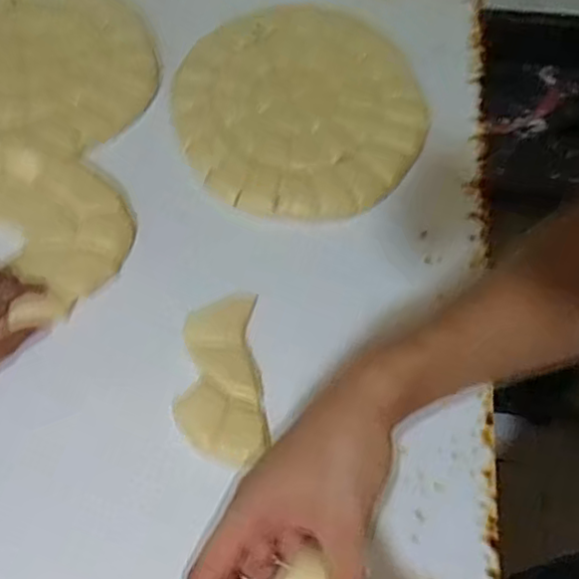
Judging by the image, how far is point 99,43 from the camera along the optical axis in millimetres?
828

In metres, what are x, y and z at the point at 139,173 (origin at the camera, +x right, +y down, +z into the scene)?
(-0.165, -0.123, 0.750)

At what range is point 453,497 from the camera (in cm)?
57.9

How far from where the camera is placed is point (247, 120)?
0.774m

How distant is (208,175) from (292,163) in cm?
9.2

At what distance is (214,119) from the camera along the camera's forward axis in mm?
779

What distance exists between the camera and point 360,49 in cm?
82.8

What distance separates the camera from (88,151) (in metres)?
0.756

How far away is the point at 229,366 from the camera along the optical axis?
0.628 m

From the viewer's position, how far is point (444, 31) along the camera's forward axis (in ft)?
3.175

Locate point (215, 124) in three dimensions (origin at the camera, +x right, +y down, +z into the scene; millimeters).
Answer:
(-84, -179, 776)

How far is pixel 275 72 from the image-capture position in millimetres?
810

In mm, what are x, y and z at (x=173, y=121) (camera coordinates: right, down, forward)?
(-134, -187, 792)

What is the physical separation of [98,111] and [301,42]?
0.816 feet
